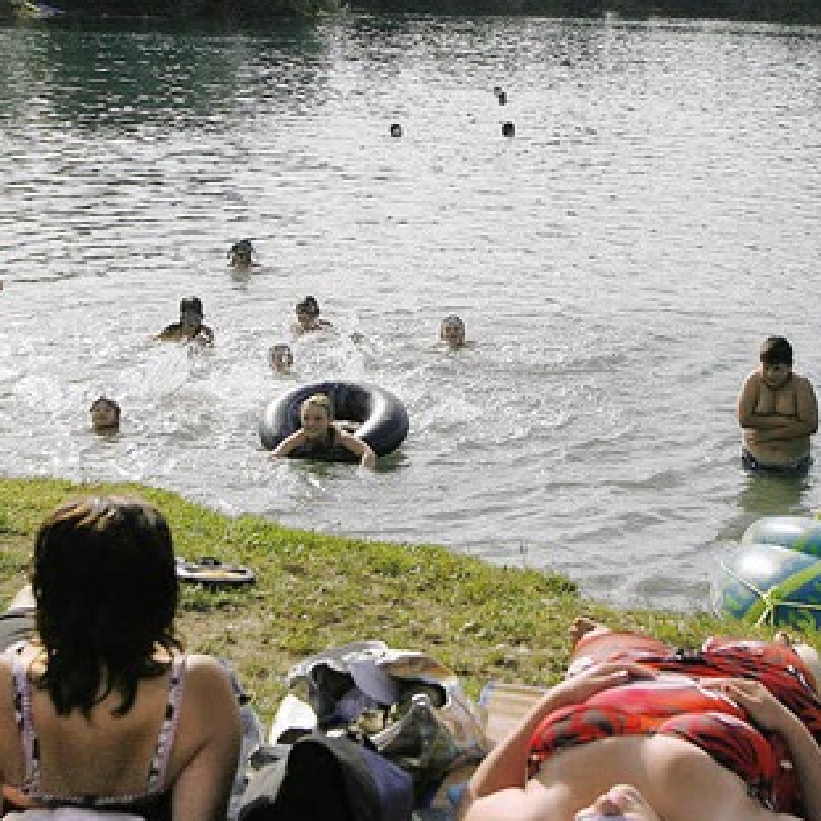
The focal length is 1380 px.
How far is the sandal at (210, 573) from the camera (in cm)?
653.9
